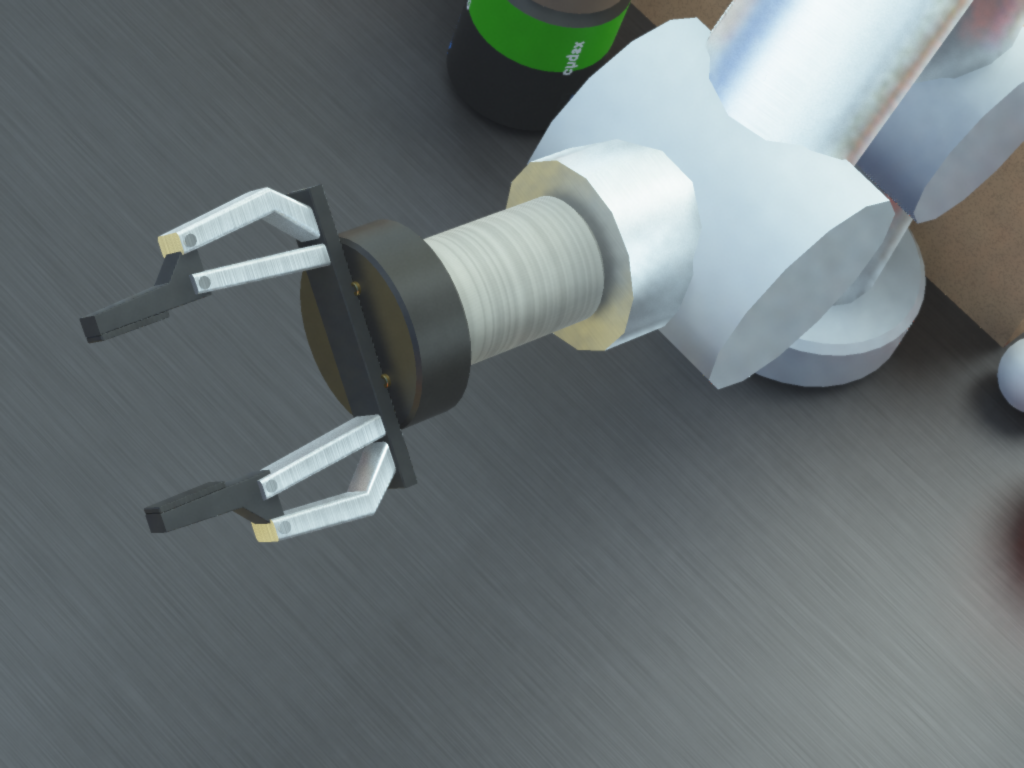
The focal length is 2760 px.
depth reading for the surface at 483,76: 4.6 ft.
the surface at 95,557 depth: 4.0 ft.
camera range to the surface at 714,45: 3.4 ft.
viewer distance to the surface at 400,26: 4.7 ft.
